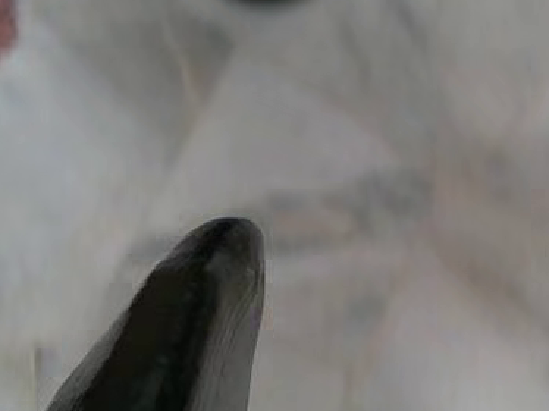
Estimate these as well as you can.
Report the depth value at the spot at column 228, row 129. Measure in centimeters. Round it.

81 centimeters

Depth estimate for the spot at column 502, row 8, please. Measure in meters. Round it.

0.79 meters

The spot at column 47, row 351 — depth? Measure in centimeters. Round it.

74 centimeters

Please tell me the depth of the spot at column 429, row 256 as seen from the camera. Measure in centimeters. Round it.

67 centimeters

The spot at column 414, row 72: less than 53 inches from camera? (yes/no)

yes

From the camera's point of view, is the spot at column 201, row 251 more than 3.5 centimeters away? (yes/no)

yes

